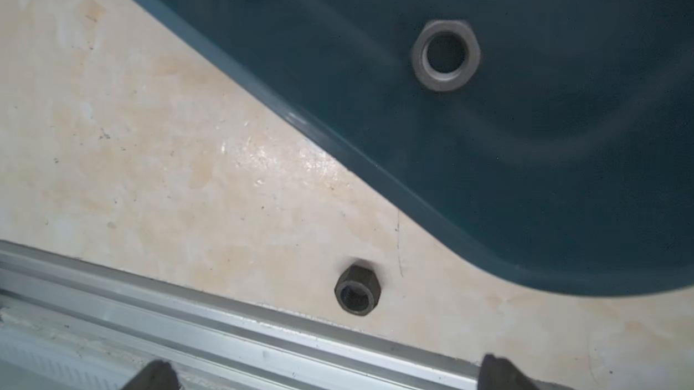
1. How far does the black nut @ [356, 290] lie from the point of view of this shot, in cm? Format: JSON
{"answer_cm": 19.8}
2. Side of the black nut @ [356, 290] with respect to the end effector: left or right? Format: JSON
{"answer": "right"}
